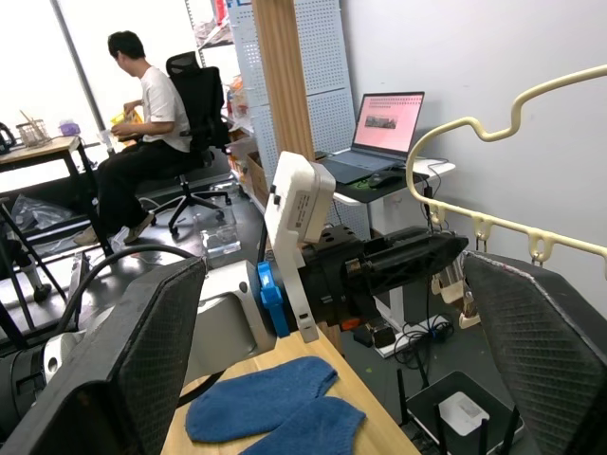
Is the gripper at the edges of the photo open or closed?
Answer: The gripper is open, with its two dark fingers wide apart.
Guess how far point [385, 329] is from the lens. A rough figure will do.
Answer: 9 inches.
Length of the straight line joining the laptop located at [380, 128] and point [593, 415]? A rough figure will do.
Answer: 56 inches.
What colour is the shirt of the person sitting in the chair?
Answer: The person's shirt is white.
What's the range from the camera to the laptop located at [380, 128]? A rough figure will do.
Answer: 55 inches.
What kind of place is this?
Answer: An office or lab workspace
